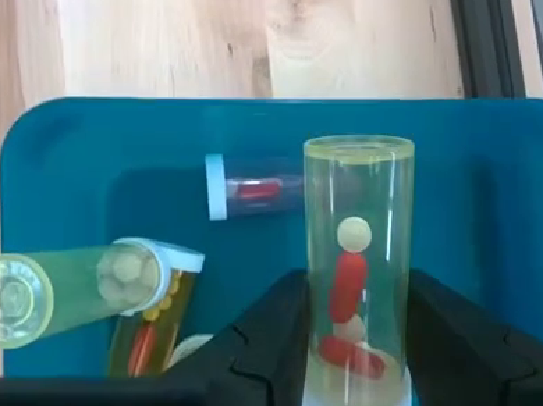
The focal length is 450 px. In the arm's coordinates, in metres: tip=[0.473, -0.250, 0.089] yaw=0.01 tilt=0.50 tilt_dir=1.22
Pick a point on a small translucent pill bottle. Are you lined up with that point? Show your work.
Small translucent pill bottle: at (358, 166)
Spot straight below the gripper: (355, 284)
Gap right in the image ≈ -0.007 m
Gap up in the image ≈ 0.023 m
Image right, in the arm's axes = (cos(yaw), sin(yaw)) = (cos(0.01), sin(0.01)) = (1.000, 0.010)
Image up, in the arm's axes = (-sin(yaw), cos(yaw)) = (-0.010, 1.000)
Move = gap right × image right + gap up × image up = -0.007 × (1.000, 0.010) + 0.023 × (-0.010, 1.000) = (-0.007, 0.023) m
New position = tip + move = (0.473, -0.250) + (-0.007, 0.023) = (0.466, -0.227) m
Length of the move = √((-0.007)² + 0.023²) = 0.024 m
Lined up (within 0.02 m)? 0.024 ≥ 0.02, so no
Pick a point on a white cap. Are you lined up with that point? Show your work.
White cap: at (216, 180)
Spot straight below the gripper: (355, 284)
Gap right in the image ≈ -0.035 m
Gap up in the image ≈ 0.035 m
Image right, in the arm's axes = (cos(yaw), sin(yaw)) = (cos(0.01), sin(0.01)) = (1.000, 0.010)
Image up, in the arm's axes = (-sin(yaw), cos(yaw)) = (-0.010, 1.000)
Move = gap right × image right + gap up × image up = -0.035 × (1.000, 0.010) + 0.035 × (-0.010, 1.000) = (-0.035, 0.035) m
New position = tip + move = (0.473, -0.250) + (-0.035, 0.035) = (0.438, -0.215) m
Length of the move = √((-0.035)² + 0.035²) = 0.049 m
Lined up (within 0.02 m)? 0.049 ≥ 0.02, so no
